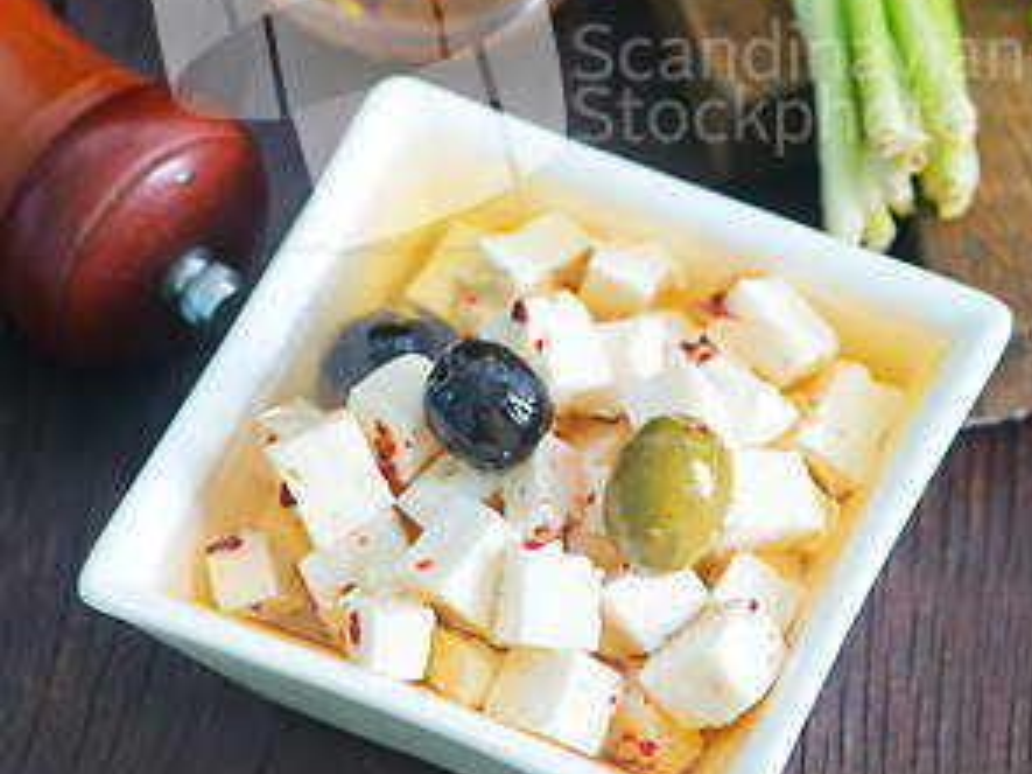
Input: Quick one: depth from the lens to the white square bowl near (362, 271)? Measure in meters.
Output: about 0.617 meters
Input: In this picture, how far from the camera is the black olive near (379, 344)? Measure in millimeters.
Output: about 607 millimeters
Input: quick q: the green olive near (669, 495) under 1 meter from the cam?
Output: yes
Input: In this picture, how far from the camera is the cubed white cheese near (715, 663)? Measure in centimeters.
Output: about 55.6 centimeters
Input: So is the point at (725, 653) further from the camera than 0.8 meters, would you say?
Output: no
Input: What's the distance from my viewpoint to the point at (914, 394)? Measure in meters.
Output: about 0.598 meters
